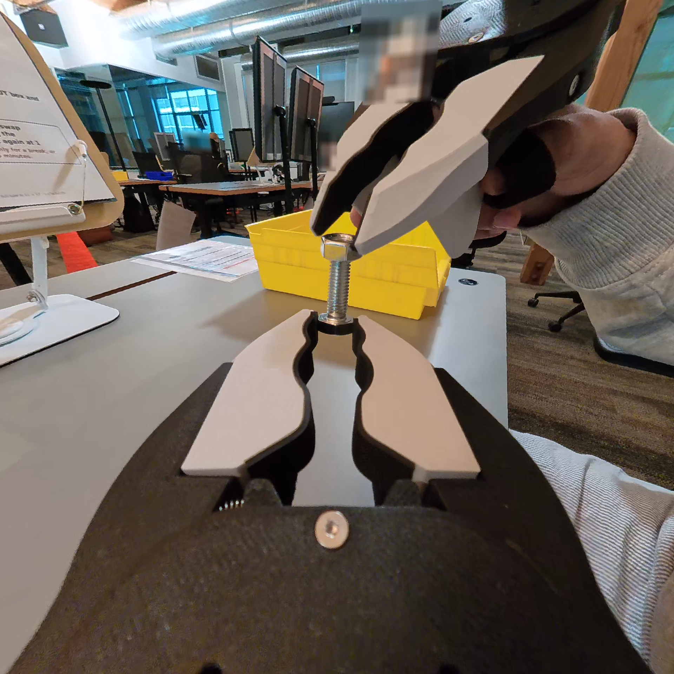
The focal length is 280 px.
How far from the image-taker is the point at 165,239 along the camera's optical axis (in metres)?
2.39

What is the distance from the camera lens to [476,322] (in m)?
0.39

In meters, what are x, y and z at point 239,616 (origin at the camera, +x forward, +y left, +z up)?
(0.041, 0.014, -0.040)

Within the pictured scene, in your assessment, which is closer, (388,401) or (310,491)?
(388,401)

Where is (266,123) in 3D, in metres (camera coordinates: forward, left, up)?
(0.976, 0.244, 0.739)

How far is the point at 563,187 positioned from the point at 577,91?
0.241ft

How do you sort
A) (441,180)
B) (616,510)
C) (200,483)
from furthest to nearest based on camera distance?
(616,510) > (441,180) > (200,483)

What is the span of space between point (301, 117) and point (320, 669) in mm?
1560

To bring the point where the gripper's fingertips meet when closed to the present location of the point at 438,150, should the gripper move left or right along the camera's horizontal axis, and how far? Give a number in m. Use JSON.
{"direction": "right", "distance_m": 0.038}

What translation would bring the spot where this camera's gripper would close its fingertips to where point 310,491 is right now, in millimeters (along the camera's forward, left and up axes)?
(45, 16, -113)

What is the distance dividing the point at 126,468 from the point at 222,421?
22mm

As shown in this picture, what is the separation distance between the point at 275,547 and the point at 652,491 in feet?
1.33

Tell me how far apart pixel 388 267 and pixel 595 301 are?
20.8cm

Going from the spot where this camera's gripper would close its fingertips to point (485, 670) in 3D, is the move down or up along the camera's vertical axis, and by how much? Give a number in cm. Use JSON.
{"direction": "down", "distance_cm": 5.2}

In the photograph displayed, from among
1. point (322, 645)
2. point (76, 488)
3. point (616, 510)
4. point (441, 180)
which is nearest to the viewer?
point (322, 645)

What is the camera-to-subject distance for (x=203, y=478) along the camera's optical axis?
62 mm

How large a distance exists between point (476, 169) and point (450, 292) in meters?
0.41

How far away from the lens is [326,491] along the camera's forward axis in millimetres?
190

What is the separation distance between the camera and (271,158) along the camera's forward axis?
1067 mm

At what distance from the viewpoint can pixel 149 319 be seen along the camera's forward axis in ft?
1.29

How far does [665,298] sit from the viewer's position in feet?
0.60

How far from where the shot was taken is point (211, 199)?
2327mm

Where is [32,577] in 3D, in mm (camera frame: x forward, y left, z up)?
(148, 160, -126)

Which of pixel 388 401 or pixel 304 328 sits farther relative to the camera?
pixel 304 328

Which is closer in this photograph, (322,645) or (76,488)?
(322,645)

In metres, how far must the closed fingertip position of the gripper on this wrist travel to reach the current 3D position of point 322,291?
0.30

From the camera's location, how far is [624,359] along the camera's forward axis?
0.981 feet
